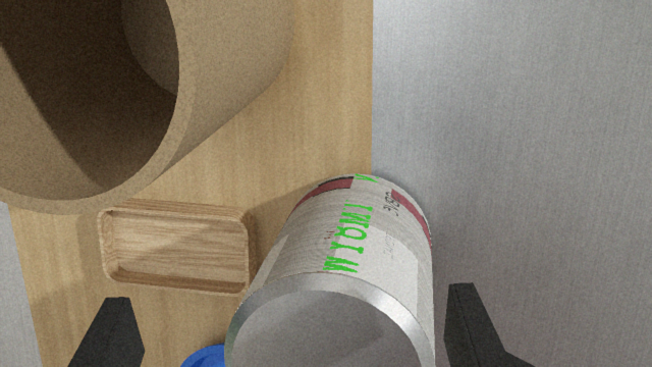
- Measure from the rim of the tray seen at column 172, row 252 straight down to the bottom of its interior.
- 1.2 centimetres
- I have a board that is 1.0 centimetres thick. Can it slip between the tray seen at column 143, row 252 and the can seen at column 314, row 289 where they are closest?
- Yep
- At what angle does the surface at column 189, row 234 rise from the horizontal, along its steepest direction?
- 0 degrees
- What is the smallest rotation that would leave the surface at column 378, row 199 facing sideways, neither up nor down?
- 0 degrees
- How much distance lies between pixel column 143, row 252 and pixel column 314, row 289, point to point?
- 16.6 centimetres
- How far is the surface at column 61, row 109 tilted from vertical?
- 1 degree
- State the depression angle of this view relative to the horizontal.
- 68 degrees
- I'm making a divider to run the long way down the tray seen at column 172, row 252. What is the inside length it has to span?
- 7.8 centimetres
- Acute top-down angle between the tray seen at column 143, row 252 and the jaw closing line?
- 3 degrees
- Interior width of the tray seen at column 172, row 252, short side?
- 4.3 centimetres
